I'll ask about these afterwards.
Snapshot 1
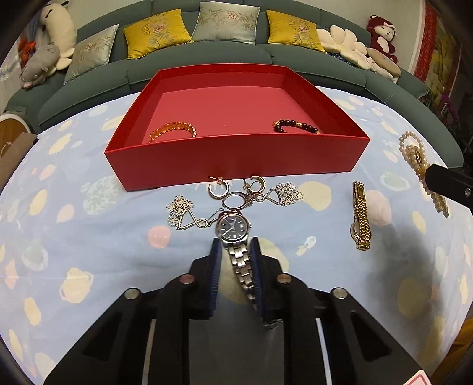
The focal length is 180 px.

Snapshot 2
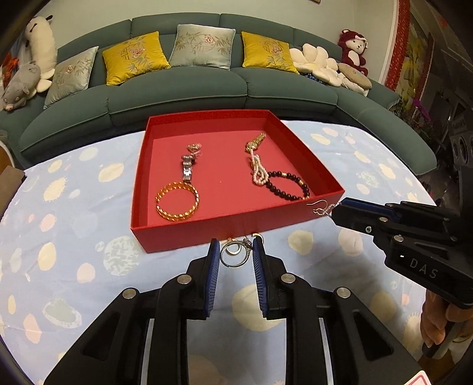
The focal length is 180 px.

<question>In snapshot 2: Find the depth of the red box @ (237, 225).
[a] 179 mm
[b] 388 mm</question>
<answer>[a]</answer>
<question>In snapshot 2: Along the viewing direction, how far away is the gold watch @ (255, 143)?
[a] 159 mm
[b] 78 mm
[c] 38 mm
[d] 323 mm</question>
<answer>[d]</answer>
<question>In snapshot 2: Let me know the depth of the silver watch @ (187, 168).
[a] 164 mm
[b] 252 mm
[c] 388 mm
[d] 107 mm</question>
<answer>[b]</answer>
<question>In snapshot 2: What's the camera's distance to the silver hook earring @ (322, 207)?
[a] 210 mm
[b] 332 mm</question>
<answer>[a]</answer>
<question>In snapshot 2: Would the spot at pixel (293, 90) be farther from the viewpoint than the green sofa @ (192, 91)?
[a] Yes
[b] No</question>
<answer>[a]</answer>
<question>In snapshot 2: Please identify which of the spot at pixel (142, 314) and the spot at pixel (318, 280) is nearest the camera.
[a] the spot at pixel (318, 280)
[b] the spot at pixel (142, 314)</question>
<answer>[b]</answer>
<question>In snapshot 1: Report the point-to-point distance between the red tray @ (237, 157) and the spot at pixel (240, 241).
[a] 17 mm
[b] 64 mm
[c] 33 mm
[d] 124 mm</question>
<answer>[b]</answer>
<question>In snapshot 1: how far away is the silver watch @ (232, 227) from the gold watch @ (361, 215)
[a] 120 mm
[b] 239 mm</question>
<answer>[a]</answer>
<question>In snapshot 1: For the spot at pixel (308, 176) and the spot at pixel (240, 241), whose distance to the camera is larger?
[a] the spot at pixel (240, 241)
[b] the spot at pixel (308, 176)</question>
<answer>[b]</answer>
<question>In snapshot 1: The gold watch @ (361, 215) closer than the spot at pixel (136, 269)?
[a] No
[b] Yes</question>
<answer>[a]</answer>
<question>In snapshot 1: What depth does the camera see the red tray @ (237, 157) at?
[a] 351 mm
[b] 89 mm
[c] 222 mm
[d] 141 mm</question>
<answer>[d]</answer>
